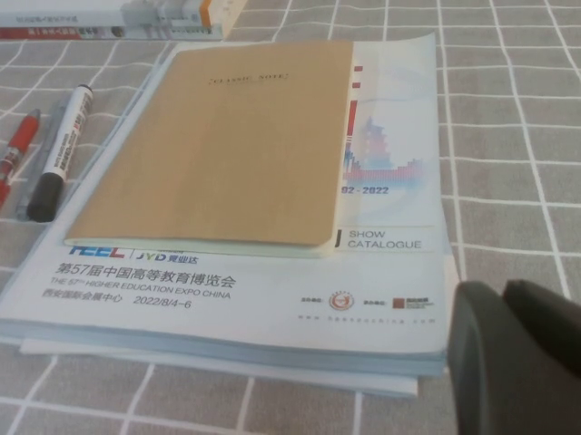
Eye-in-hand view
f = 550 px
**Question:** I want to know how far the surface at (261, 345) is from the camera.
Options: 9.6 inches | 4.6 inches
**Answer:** 9.6 inches

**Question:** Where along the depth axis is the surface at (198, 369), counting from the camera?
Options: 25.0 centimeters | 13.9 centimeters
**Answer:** 25.0 centimeters

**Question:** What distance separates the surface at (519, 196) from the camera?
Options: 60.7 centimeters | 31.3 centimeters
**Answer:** 31.3 centimeters

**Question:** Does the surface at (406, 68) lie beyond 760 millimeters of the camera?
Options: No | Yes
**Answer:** No

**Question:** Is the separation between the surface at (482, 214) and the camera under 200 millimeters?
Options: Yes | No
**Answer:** No

